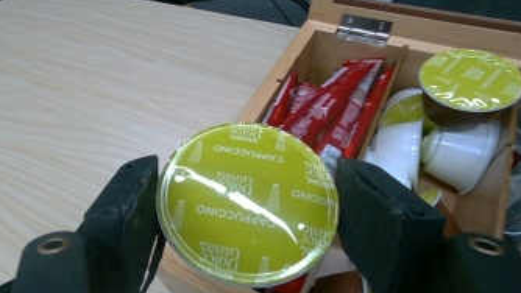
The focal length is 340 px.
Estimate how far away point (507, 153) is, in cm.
18.5
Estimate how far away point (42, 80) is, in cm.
39.9
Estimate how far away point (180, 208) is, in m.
0.091
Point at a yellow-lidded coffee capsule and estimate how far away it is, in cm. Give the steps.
Position in the image: (247, 195)
Edges: (156, 204), (337, 204)
Span in the image = 337 - 156 = 181 px
Actual span ~ 4.9 cm
Depth = focal length * actual span / span in the image = 340 * 4.9 / 181 = 9.2 cm
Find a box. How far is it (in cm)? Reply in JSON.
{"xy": [428, 31], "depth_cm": 24.4}
